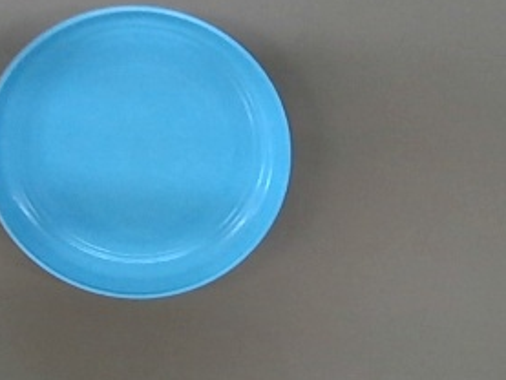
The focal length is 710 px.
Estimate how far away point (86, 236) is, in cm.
49.0
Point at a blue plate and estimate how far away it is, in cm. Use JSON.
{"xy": [139, 137], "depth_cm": 46.8}
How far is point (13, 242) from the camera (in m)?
0.500
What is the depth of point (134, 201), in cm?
48.2
